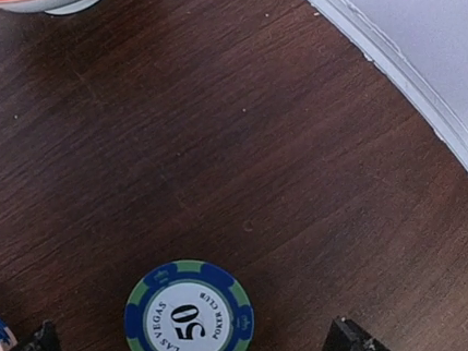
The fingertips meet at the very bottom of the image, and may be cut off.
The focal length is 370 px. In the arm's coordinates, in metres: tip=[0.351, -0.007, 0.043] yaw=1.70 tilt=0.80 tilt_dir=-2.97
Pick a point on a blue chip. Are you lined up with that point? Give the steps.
Blue chip: pixel (188, 315)
Spot straight below the gripper: (197, 341)
Error right in the image ≈ -0.003 m
Error up in the image ≈ 0.008 m
Image right, in the arm's axes = (cos(yaw), sin(yaw)) = (cos(1.70), sin(1.70)) = (-0.129, 0.992)
Image up, in the arm's axes = (-sin(yaw), cos(yaw)) = (-0.992, -0.129)
Move = error right × image right + error up × image up = -0.003 × (-0.129, 0.992) + 0.008 × (-0.992, -0.129) = (-0.008, -0.004) m
Goal = tip + move = (0.351, -0.007) + (-0.008, -0.004) = (0.343, -0.011) m
Length of the move = √((-0.008)² + (-0.004)²) = 0.009 m
Lined up (within 0.02 m)? 0.009 < 0.02, so yes
